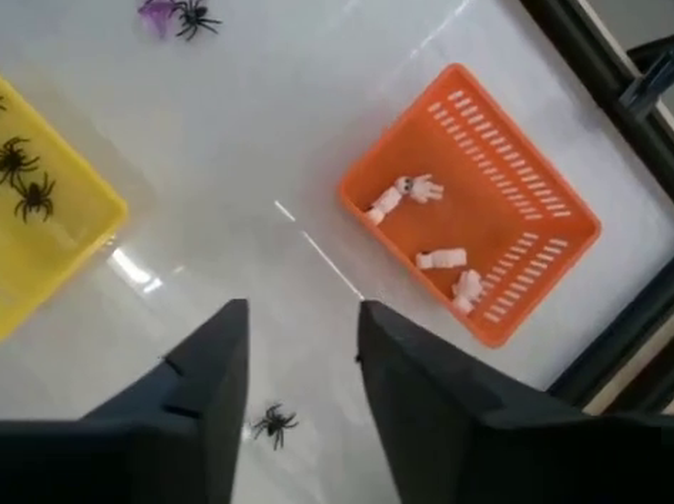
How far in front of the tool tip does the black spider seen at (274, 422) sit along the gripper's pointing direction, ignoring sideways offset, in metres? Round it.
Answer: 0.18
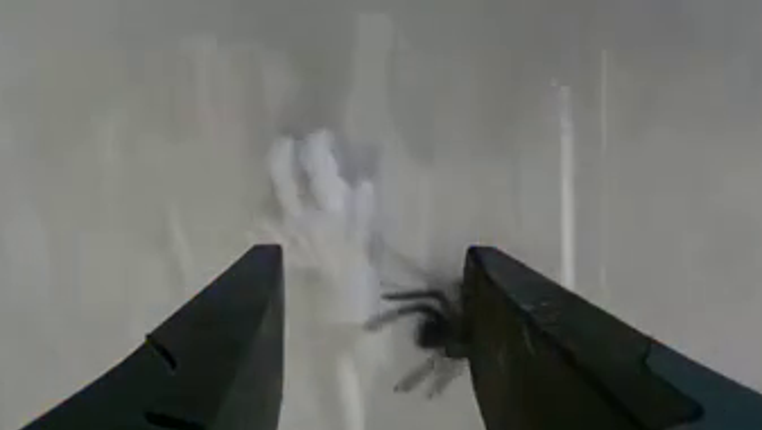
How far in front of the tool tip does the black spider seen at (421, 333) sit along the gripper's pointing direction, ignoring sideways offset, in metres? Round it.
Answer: 0.03
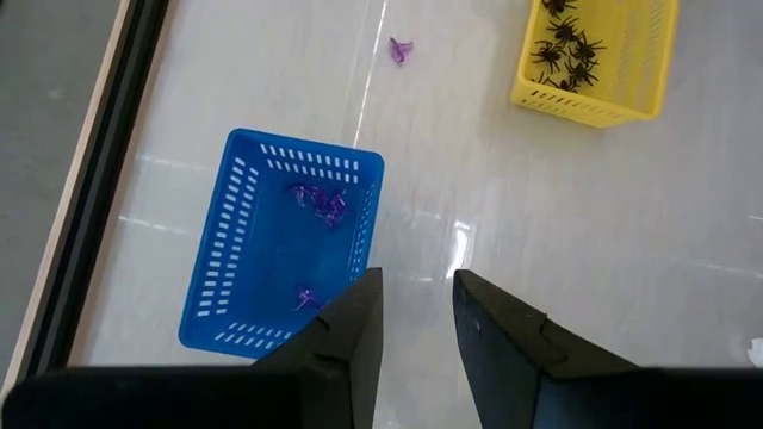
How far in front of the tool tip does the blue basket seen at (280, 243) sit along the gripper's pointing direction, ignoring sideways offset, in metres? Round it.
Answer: 0.19
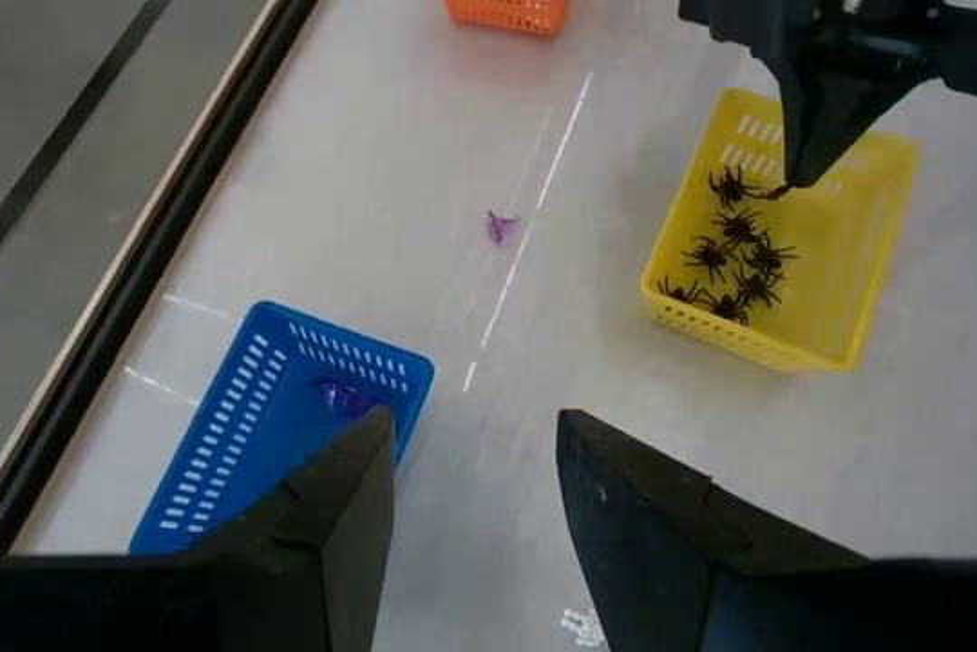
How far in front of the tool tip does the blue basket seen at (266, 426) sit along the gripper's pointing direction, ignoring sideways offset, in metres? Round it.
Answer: 0.23
